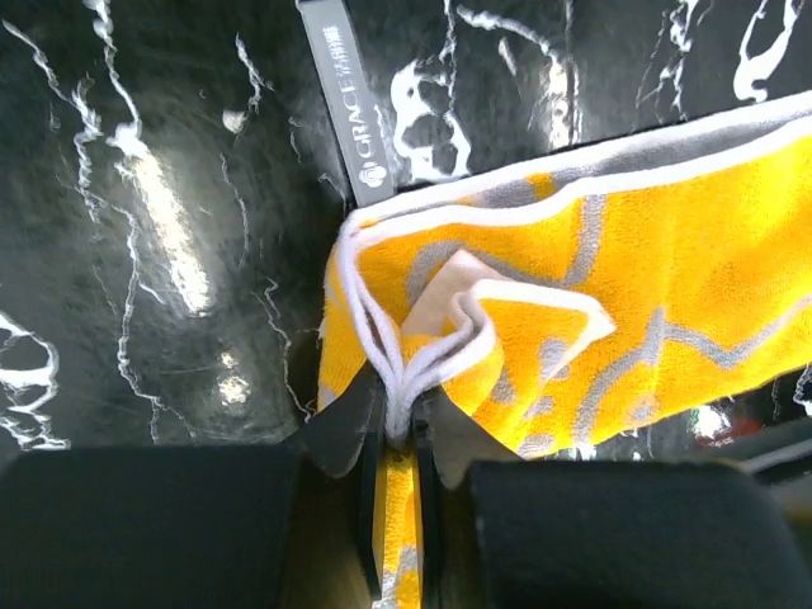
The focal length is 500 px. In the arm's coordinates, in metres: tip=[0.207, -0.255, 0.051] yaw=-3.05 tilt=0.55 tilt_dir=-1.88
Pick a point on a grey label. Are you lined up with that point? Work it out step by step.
Grey label: at (327, 26)
Going straight down, the gripper lands at: (376, 321)
Gap right in the image ≈ -0.015 m
Gap up in the image ≈ 0.098 m
Image right, in the arm's axes = (cos(yaw), sin(yaw)) = (cos(-3.05), sin(-3.05)) = (-0.996, -0.091)
Image up, in the arm's axes = (-sin(yaw), cos(yaw)) = (0.091, -0.996)
Move = gap right × image right + gap up × image up = -0.015 × (-0.996, -0.091) + 0.098 × (0.091, -0.996) = (0.024, -0.096) m
New position = tip + move = (0.207, -0.255) + (0.024, -0.096) = (0.231, -0.351) m
Length of the move = √(0.024² + (-0.096)²) = 0.099 m
Lined up (within 0.02 m)? 0.099 ≥ 0.02, so no
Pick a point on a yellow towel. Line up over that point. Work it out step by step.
Yellow towel: at (596, 291)
Going straight down, the gripper lands at: (376, 321)
Gap right in the image ≈ 0.084 m
Gap up in the image ≈ 0.011 m
Image right, in the arm's axes = (cos(yaw), sin(yaw)) = (cos(-3.05), sin(-3.05)) = (-0.996, -0.091)
Image up, in the arm's axes = (-sin(yaw), cos(yaw)) = (0.091, -0.996)
Move = gap right × image right + gap up × image up = 0.084 × (-0.996, -0.091) + 0.011 × (0.091, -0.996) = (-0.083, -0.019) m
New position = tip + move = (0.207, -0.255) + (-0.083, -0.019) = (0.124, -0.274) m
Length of the move = √((-0.083)² + (-0.019)²) = 0.085 m
Lined up before the move (within 0.02 m)? 0.085 ≥ 0.02, so no
